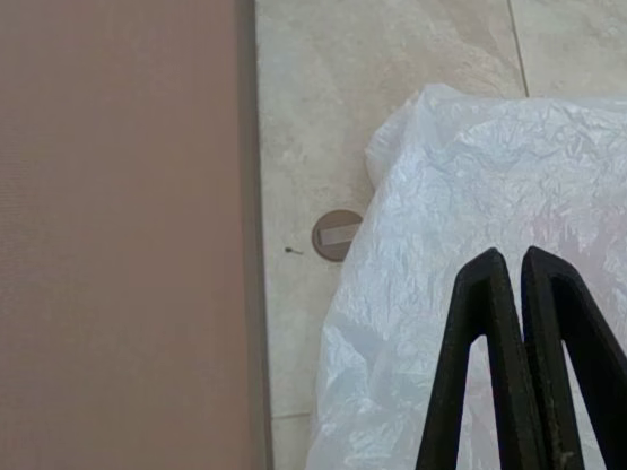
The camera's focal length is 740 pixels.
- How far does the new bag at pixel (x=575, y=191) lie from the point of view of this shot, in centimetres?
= 63.9
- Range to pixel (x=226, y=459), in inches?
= 21.7
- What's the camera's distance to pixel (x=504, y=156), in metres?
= 0.662
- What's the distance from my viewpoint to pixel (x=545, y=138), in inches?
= 26.0
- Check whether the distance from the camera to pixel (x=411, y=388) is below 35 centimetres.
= no
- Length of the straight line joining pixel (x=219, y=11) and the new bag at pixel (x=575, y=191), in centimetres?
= 38.7
